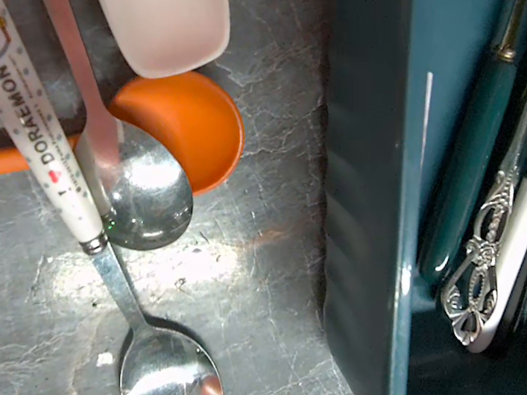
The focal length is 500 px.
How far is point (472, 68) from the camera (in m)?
0.192
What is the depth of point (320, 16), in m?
0.175
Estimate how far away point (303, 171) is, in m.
0.189
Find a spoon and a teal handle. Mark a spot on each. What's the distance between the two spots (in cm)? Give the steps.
Spoon: at (171, 392), depth ≈ 18.2 cm
Teal handle: at (465, 168), depth ≈ 19.2 cm
Offset across the image ≈ 13.5 cm
Depth offset = 19.2 − 18.2 = 1.0 cm
Total distance = √(offset across the image² + depth offset²) = √(13.5² + 1.0²) = 13.5 cm
